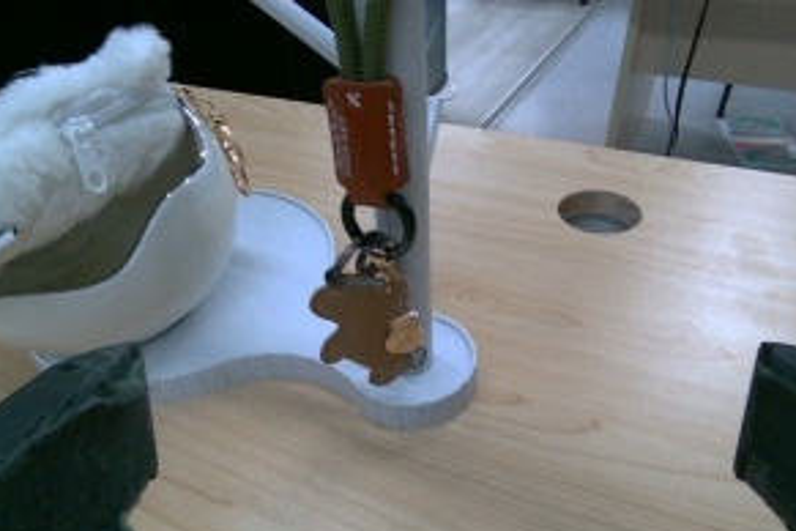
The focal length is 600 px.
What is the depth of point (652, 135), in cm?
168.9
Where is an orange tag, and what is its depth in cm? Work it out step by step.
Position in the image: (365, 105)
Edges: (362, 84), (369, 204)
Size in pixels = sqrt((369 - 362)^2 + (204 - 84)^2) = 120 px
True size: about 3.6 cm
Depth = focal length * true size / size in pixels = 600 * 3.6 / 120 = 18.0 cm
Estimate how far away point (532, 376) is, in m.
0.27
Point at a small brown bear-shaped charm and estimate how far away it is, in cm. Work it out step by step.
Position in the image: (359, 299)
Edges: (330, 336), (413, 318)
Size in pixels = sqrt((413 - 330)^2 + (336 - 318)^2) = 85 px
True size: about 3.2 cm
Depth = focal length * true size / size in pixels = 600 * 3.2 / 85 = 22.6 cm
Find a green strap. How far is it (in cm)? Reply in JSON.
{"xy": [362, 47], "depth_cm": 16.6}
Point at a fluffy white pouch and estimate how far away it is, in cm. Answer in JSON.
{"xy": [80, 130], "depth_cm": 19.7}
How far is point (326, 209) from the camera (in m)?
0.38
